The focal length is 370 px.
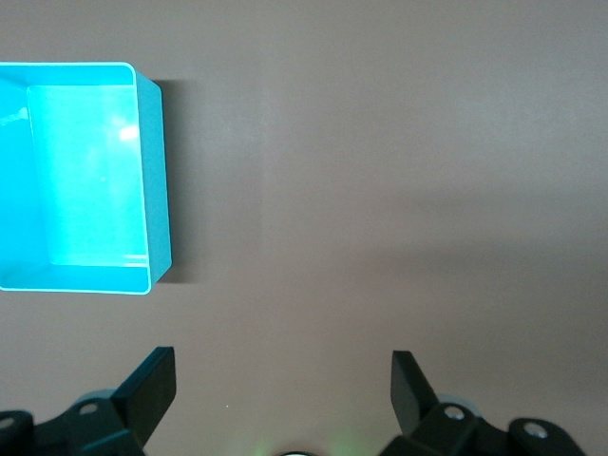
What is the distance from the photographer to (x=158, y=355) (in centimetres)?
14.1

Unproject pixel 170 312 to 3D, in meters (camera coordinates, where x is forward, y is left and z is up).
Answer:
(0.654, 0.243, -0.143)

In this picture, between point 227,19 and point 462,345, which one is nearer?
point 227,19

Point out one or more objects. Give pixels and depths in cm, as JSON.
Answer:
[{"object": "bin", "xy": [157, 180], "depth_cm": 57.0}]

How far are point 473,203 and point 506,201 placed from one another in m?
0.053

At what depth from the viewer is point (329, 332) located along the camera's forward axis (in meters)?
0.649

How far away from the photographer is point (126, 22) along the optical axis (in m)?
0.562

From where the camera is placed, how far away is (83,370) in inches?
26.97

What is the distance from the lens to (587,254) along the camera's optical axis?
0.602 meters

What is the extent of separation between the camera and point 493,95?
0.561m

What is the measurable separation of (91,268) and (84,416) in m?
0.613

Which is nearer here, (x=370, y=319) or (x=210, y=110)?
(x=210, y=110)

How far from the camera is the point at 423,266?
0.618 meters

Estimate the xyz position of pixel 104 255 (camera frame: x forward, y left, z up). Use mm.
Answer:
(639, 355, -40)

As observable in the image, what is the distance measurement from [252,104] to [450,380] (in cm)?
58.6

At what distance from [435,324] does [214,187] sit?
44.4 centimetres

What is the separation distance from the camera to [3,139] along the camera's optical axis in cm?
55.8
